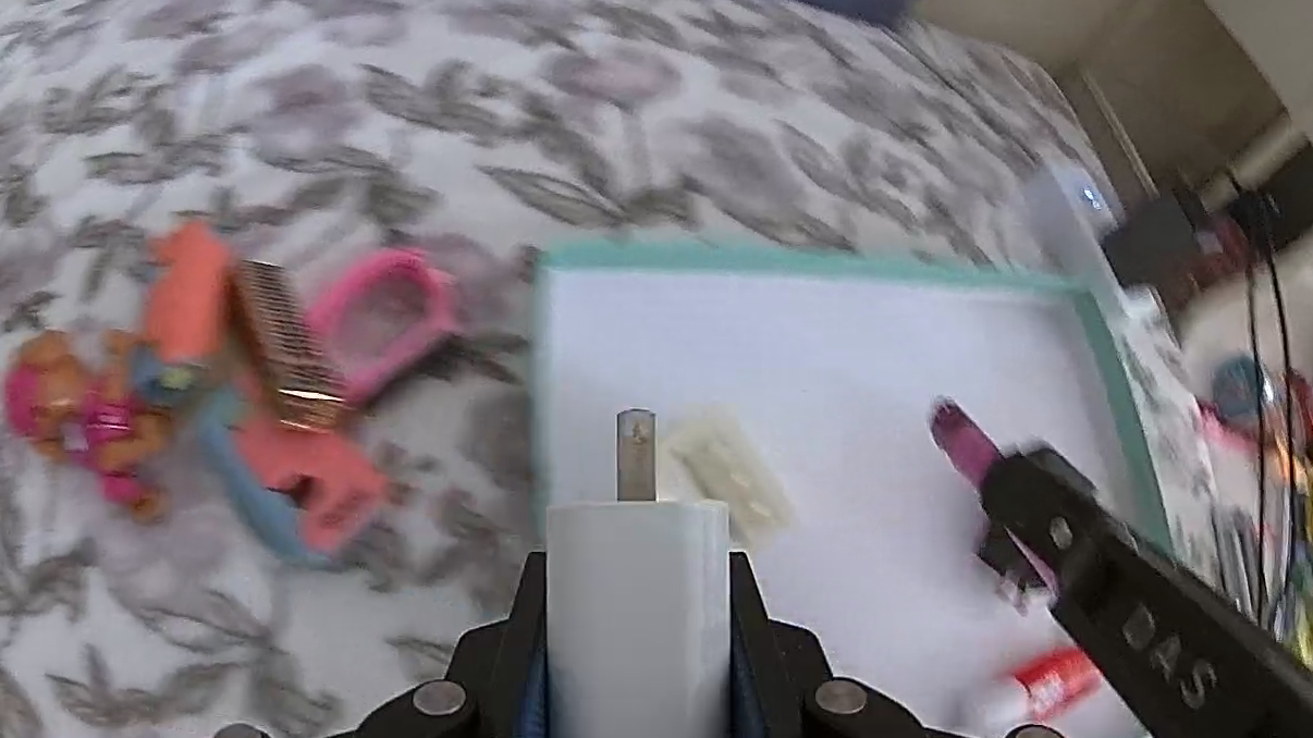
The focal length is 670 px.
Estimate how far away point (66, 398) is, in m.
0.172
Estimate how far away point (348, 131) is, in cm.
27.1
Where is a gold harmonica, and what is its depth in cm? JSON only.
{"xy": [303, 388], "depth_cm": 18.7}
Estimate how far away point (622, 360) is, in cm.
25.2
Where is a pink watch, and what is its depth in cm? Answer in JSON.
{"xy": [388, 309], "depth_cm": 24.2}
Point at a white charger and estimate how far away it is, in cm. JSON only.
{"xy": [635, 569], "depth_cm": 9.5}
